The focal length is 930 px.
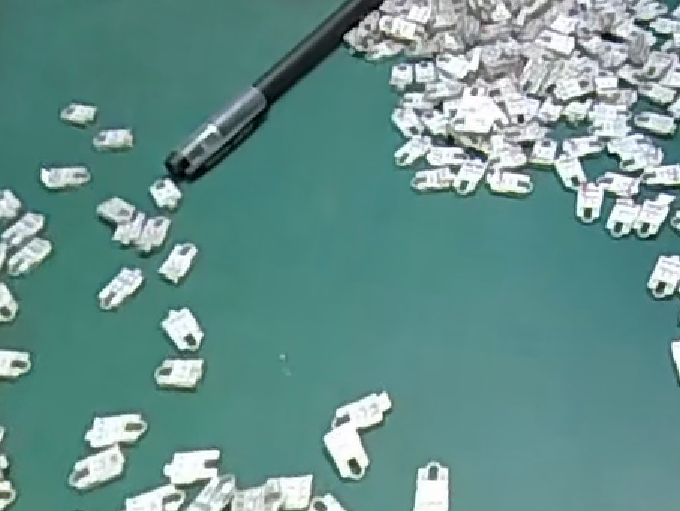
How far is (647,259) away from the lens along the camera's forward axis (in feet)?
0.937

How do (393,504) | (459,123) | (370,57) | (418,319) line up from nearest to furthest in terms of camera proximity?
(393,504), (418,319), (459,123), (370,57)

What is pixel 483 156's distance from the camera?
326 millimetres

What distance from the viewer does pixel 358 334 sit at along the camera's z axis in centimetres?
29.1

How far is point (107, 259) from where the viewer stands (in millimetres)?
327

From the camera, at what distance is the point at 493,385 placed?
0.272m

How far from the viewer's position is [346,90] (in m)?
0.364

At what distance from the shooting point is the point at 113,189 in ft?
1.145

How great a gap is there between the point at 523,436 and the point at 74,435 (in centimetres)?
12.6

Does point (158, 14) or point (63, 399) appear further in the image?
point (158, 14)

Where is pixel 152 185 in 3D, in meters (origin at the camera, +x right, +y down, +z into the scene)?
(-0.065, -0.026, 0.346)

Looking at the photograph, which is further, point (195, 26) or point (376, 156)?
point (195, 26)

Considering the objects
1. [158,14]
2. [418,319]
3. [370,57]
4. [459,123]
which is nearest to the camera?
[418,319]

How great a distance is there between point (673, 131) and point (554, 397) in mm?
116

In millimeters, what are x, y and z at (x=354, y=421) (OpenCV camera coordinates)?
(5, 45, 269)

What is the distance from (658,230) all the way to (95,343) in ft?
0.587

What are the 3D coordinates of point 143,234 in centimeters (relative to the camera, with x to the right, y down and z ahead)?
(-6.5, -0.8, 33.1)

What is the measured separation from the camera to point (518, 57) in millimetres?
350

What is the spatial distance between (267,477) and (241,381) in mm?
34

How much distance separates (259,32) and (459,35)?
0.088m

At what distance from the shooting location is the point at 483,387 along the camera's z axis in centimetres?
27.2

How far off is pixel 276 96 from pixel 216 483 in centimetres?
15.7

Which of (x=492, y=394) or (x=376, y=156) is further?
(x=376, y=156)
